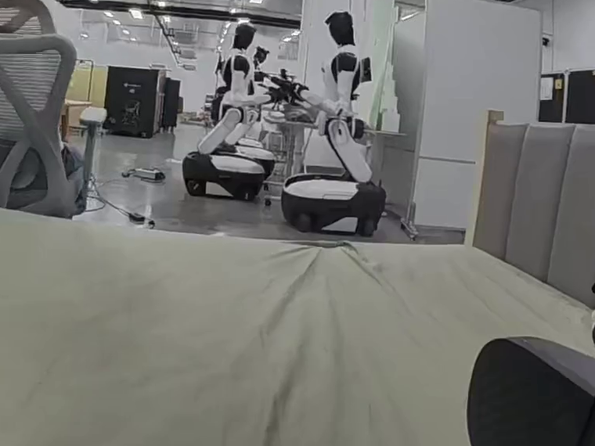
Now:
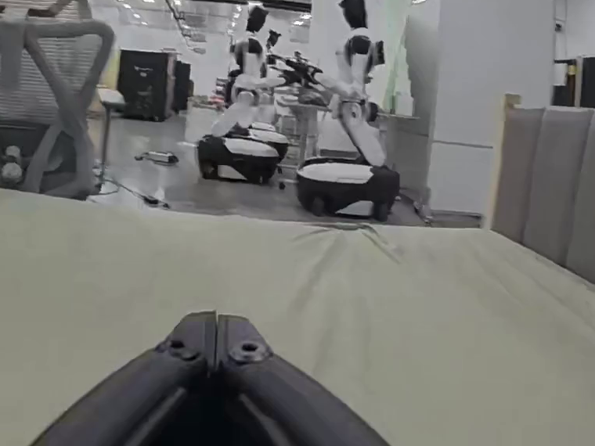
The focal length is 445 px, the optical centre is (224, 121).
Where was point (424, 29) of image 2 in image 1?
[411, 45]
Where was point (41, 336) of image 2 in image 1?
[10, 352]
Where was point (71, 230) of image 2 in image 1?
[43, 247]
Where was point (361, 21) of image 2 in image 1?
[347, 38]
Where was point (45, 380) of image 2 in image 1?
[11, 395]
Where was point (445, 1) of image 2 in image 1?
[432, 17]
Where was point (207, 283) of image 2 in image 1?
[180, 301]
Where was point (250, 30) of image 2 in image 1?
[238, 47]
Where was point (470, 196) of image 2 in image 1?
[455, 211]
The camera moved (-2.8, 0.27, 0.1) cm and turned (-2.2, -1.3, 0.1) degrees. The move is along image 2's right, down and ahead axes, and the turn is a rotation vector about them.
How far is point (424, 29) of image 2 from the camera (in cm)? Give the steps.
Match in image 1: (411, 45)
Lens distortion: too large to triangulate
Depth ≈ 320.9 cm
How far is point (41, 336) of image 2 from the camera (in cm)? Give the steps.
Match in image 1: (10, 352)
Lens distortion: too large to triangulate
Depth ≈ 46.4 cm
